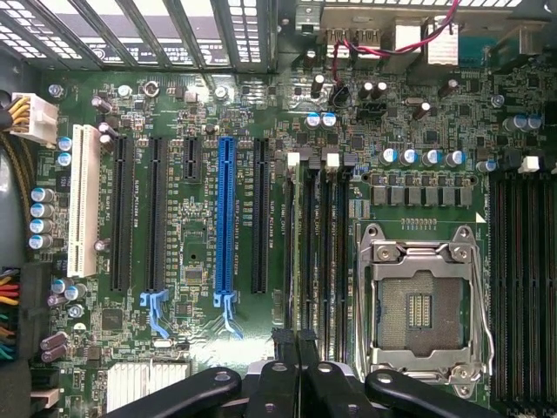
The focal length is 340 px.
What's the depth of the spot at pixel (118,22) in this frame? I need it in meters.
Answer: approx. 0.162 meters
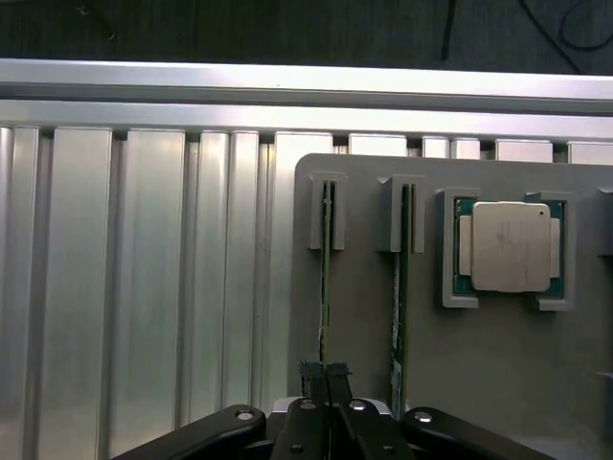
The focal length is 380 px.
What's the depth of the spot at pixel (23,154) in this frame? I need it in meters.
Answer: approx. 0.201 meters
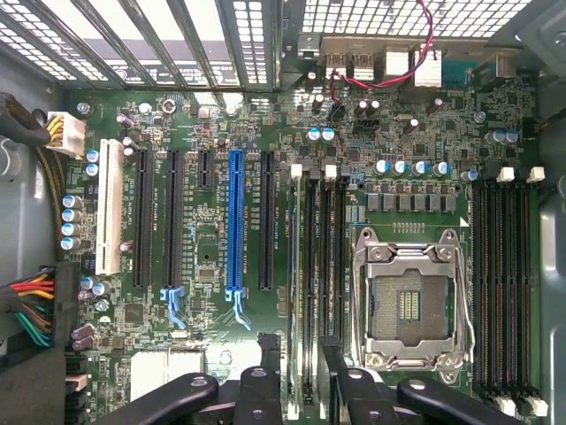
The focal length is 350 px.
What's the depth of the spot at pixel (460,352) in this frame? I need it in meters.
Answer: approx. 0.230 meters
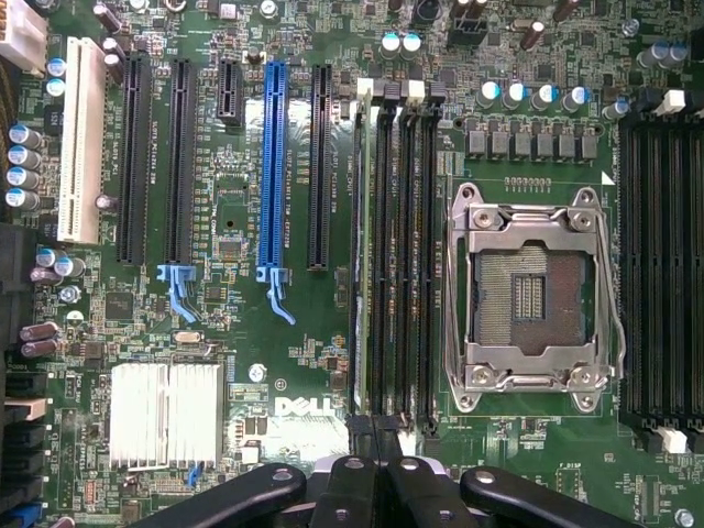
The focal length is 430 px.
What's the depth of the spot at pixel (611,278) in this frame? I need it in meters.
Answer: approx. 0.197 meters
